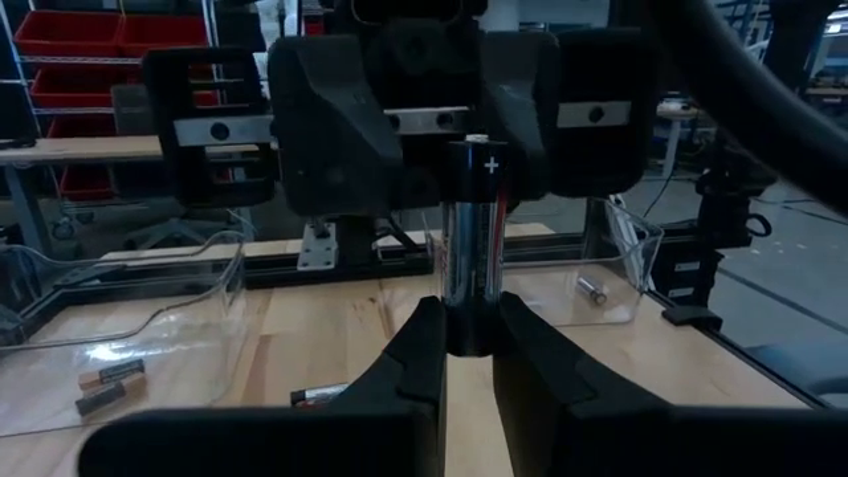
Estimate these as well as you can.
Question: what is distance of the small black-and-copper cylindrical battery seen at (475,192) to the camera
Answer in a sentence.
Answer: The estimated depth of the small black-and-copper cylindrical battery seen at (475,192) from the camera is 0.092 metres.

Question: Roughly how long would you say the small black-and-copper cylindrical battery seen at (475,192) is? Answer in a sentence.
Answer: Judging from the image, the small black-and-copper cylindrical battery seen at (475,192) is about 0.049 metres long.

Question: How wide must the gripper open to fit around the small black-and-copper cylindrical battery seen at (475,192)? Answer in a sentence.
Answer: The breadth of the small black-and-copper cylindrical battery seen at (475,192) is about 0.013 metres.

